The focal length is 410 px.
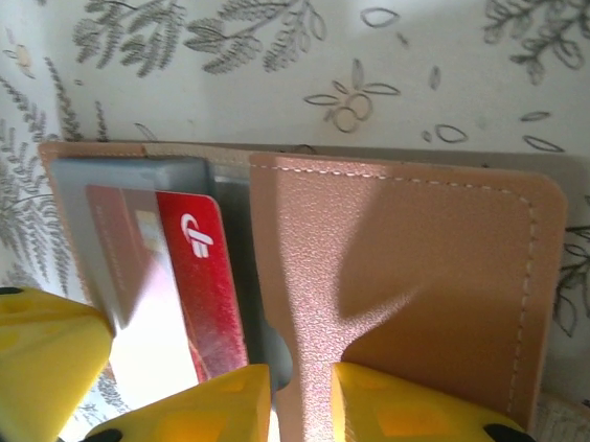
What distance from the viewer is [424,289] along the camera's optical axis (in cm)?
7.3

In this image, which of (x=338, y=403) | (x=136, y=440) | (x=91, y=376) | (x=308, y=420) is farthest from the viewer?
(x=91, y=376)

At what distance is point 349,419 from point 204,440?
0.025 m

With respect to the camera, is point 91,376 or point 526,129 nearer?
point 526,129

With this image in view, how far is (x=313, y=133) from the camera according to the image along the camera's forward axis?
0.086 metres

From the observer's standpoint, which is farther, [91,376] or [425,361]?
[91,376]

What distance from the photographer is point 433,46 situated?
0.221 ft

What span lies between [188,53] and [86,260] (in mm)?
78

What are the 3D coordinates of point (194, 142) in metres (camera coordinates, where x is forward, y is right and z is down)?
(0.108, -0.027, -0.021)

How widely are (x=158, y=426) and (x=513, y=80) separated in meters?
0.078

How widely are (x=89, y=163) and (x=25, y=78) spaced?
0.064 meters

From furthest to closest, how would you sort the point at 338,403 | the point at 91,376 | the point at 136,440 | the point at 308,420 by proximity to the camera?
the point at 91,376
the point at 308,420
the point at 338,403
the point at 136,440

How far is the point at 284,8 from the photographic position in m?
0.081

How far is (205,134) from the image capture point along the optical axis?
0.104 meters

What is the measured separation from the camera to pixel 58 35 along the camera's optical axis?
5.02 inches

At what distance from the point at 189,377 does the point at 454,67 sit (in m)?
0.104

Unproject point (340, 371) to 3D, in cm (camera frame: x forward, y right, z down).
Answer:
(8.3, 0.9, 3.1)

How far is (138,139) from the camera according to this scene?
0.397ft

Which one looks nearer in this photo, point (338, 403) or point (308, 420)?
point (338, 403)

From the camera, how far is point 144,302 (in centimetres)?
12.0

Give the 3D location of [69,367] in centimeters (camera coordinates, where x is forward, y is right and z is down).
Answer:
(12.4, -6.9, 4.5)

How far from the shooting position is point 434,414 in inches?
2.67

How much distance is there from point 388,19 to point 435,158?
1.00 inches
